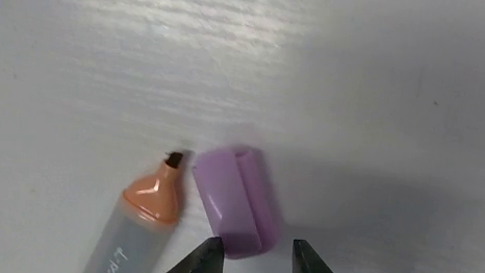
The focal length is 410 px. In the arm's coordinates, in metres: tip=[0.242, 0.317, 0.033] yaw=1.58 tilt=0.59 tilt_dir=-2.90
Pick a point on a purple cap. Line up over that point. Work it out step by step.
Purple cap: at (231, 178)
Spot straight below the gripper: (256, 247)
Offset right in the image ≈ -0.009 m
Offset up in the image ≈ 0.026 m
Image right, in the arm's axes = (cos(yaw), sin(yaw)) = (cos(1.58), sin(1.58)) = (-0.009, 1.000)
Image up, in the arm's axes = (-sin(yaw), cos(yaw)) = (-1.000, -0.009)
Move = offset right × image right + offset up × image up = -0.009 × (-0.009, 1.000) + 0.026 × (-1.000, -0.009) = (-0.026, -0.009) m
Target = tip + move = (0.242, 0.317) + (-0.026, -0.009) = (0.216, 0.308) m
Length of the move = √((-0.026)² + (-0.009)²) = 0.028 m
Lined up before the move (within 0.02 m)? 0.028 ≥ 0.02, so no
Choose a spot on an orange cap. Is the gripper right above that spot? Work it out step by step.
Orange cap: at (152, 197)
Spot straight below the gripper: (256, 247)
Offset right in the image ≈ -0.041 m
Offset up in the image ≈ 0.016 m
Image right, in the arm's axes = (cos(yaw), sin(yaw)) = (cos(1.58), sin(1.58)) = (-0.009, 1.000)
Image up, in the arm's axes = (-sin(yaw), cos(yaw)) = (-1.000, -0.009)
Move = offset right × image right + offset up × image up = -0.041 × (-0.009, 1.000) + 0.016 × (-1.000, -0.009) = (-0.016, -0.041) m
Target = tip + move = (0.242, 0.317) + (-0.016, -0.041) = (0.226, 0.276) m
Length of the move = √((-0.016)² + (-0.041)²) = 0.044 m
Lined up (within 0.02 m)? 0.044 ≥ 0.02, so no
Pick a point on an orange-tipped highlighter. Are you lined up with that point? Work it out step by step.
Orange-tipped highlighter: at (145, 216)
Spot straight below the gripper: (256, 247)
Offset right in the image ≈ -0.044 m
Offset up in the image ≈ 0.009 m
Image right, in the arm's axes = (cos(yaw), sin(yaw)) = (cos(1.58), sin(1.58)) = (-0.009, 1.000)
Image up, in the arm's axes = (-sin(yaw), cos(yaw)) = (-1.000, -0.009)
Move = offset right × image right + offset up × image up = -0.044 × (-0.009, 1.000) + 0.009 × (-1.000, -0.009) = (-0.009, -0.044) m
Target = tip + move = (0.242, 0.317) + (-0.009, -0.044) = (0.233, 0.273) m
Length of the move = √((-0.009)² + (-0.044)²) = 0.045 m
Lined up (within 0.02 m)? 0.045 ≥ 0.02, so no
